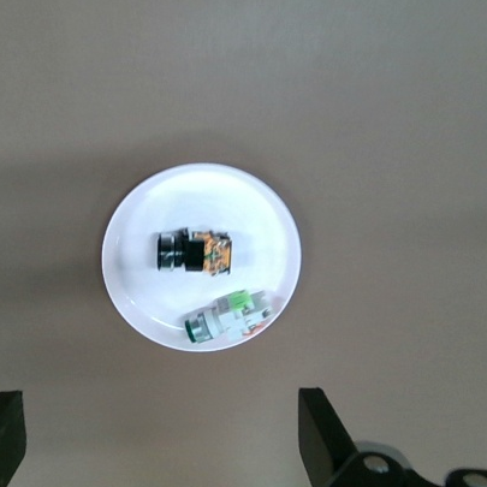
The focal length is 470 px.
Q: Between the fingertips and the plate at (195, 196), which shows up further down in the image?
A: The fingertips are further down in the image.
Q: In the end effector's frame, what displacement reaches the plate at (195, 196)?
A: It's 17 mm right, 57 mm up and 272 mm forward.
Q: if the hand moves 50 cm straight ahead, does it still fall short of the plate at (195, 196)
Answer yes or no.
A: No
